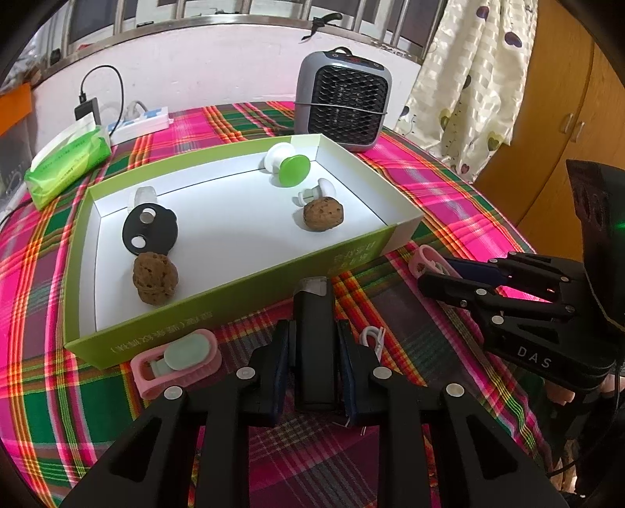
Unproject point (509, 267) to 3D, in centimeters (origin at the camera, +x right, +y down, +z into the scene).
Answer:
(14.4, 0.1, 13.2)

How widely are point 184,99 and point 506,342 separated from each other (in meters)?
0.609

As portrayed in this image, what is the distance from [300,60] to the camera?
1.337ft

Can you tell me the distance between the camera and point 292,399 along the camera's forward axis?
4.20 inches

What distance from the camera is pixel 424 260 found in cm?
15.8

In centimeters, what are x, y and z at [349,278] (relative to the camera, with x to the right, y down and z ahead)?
(2.5, 0.9, 16.2)

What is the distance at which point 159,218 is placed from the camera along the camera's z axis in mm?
144

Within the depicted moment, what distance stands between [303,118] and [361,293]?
218 mm

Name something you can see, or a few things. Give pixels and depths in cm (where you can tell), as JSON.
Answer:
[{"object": "grey heater", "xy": [344, 102], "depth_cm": 23.5}, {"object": "pink holder", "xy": [176, 362], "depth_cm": 8.6}, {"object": "pink clip", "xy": [424, 260], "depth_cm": 15.8}, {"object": "tissue pack", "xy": [68, 164]}, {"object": "black disc", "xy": [150, 231], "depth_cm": 13.5}, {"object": "green-and-white box", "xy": [234, 297], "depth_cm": 11.0}]

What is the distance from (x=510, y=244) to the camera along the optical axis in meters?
0.246

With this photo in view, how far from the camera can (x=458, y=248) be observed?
0.688 feet

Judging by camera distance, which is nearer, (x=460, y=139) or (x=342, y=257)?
(x=342, y=257)

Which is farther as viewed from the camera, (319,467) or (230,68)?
(230,68)

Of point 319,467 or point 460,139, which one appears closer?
point 319,467

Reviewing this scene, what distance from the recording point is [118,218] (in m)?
0.157

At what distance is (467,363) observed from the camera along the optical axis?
13.2cm

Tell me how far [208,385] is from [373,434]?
0.089 meters

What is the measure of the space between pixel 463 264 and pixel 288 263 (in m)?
0.129
